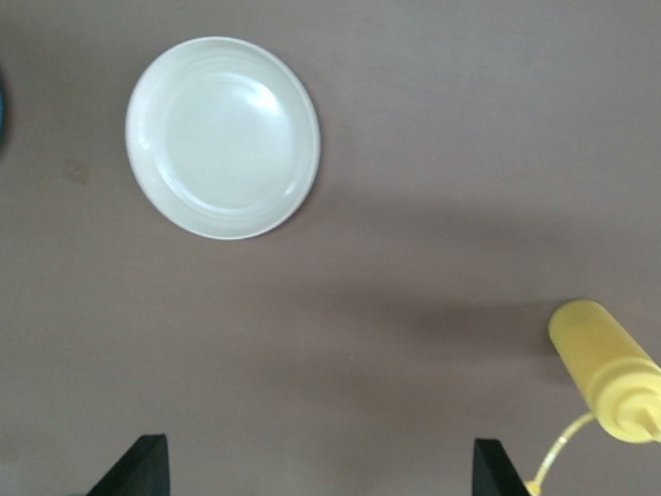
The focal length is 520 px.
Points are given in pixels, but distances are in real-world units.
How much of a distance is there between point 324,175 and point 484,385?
11.46 inches

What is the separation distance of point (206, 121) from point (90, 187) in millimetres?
160

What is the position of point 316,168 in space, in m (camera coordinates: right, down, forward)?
(-0.014, -0.082, 0.541)

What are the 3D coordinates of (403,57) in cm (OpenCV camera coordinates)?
(7.1, -18.4, 50.3)

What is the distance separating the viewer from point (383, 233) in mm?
547

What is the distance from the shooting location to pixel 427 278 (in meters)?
0.55

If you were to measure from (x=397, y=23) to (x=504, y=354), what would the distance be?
35.9cm

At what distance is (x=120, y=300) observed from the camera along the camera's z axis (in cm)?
62.1

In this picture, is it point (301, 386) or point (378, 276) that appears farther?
point (301, 386)

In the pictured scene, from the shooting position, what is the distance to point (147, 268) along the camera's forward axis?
605 millimetres

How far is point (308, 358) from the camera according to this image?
59.8 cm

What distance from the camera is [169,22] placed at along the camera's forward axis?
0.53 m

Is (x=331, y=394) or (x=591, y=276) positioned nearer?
(x=591, y=276)

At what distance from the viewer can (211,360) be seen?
62.1 centimetres

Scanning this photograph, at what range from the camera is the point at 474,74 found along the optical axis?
19.47 inches

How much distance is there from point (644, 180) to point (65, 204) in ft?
2.02

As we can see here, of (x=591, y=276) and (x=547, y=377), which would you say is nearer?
(x=591, y=276)

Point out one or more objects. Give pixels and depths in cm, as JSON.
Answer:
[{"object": "bottle", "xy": [611, 373], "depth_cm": 39.0}]
